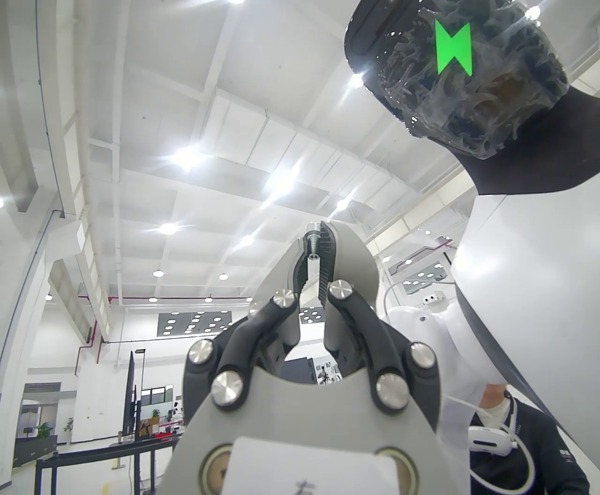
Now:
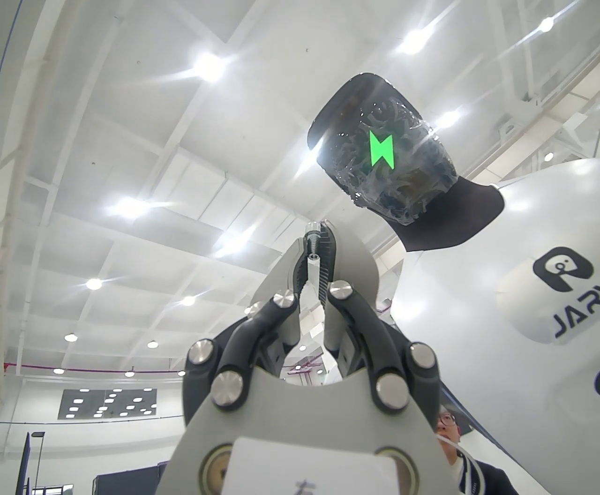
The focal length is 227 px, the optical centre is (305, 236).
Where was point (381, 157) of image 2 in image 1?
[453, 59]
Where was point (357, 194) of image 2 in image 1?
[414, 118]
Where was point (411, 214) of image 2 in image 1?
[493, 143]
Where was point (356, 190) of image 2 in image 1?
[414, 113]
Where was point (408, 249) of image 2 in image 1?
[481, 191]
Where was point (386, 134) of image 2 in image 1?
[460, 21]
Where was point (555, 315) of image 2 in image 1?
out of view
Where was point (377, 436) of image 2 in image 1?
on the gripper
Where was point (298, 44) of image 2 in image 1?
out of view
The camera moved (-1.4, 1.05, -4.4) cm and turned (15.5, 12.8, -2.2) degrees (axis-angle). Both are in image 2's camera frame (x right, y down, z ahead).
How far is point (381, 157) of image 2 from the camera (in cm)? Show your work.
Same point in image 1: (453, 59)
Lens distortion: too large to triangulate
Depth by eye ~ 30.2 cm
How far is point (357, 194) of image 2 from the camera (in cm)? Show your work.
Same point in image 1: (414, 118)
Lens distortion: small
Corrected for the turn = (414, 118) rotated by (-15.5, -12.8, 2.2) degrees = (353, 196)
Shift in x = 353 - 357 = -4 px, too small to triangulate
Depth by eye ~ 34.3 cm
